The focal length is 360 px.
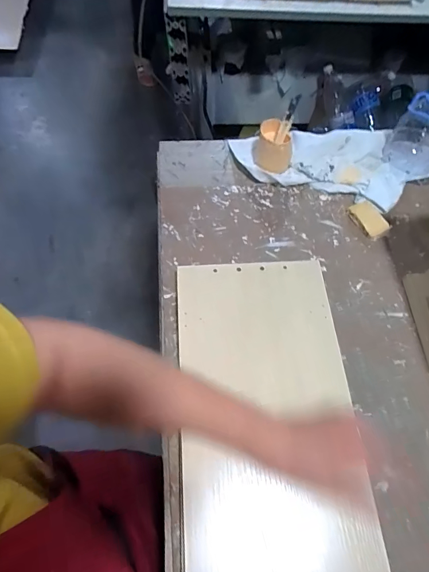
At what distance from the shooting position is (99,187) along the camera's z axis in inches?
85.54

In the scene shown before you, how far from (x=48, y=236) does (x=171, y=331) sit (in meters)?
1.923

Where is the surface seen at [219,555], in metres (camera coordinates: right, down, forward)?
(0.006, 0.274, 0.341)

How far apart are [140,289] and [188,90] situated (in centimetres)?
74.8

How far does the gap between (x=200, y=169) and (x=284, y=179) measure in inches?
5.78

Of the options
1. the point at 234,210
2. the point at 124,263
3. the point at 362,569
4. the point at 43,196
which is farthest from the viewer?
the point at 43,196

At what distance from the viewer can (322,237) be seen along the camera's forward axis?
0.558 m

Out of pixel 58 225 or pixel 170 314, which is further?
pixel 58 225

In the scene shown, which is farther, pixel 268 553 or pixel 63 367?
pixel 268 553

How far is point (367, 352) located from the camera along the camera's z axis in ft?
1.514

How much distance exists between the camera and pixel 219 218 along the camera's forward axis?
577 mm

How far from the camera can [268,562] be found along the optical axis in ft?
1.093

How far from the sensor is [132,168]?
2.159 meters

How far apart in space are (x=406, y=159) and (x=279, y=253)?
12.03 inches

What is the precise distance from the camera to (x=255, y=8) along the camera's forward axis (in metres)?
0.973

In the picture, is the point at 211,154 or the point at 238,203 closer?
the point at 238,203

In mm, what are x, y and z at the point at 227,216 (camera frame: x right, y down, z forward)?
(24, -109, 579)

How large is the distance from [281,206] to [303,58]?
1106 mm

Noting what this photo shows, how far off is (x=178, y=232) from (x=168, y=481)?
1.137ft

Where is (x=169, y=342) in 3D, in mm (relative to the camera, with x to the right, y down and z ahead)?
(-58, 76, 472)

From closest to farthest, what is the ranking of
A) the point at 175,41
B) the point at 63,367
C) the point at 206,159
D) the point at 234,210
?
the point at 63,367 → the point at 234,210 → the point at 206,159 → the point at 175,41

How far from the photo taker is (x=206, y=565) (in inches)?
13.30

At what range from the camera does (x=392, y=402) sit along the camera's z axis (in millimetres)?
426
